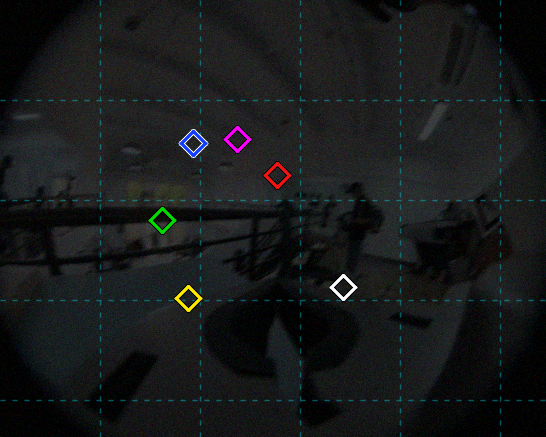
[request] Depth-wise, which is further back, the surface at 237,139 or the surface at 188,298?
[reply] The surface at 237,139
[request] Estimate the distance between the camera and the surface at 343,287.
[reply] About 1.7 meters
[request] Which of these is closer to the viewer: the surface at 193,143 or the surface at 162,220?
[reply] The surface at 162,220
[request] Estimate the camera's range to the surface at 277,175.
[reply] About 4.5 meters
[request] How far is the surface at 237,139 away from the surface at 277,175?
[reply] About 2.1 meters
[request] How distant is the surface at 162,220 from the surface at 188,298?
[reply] About 0.4 meters
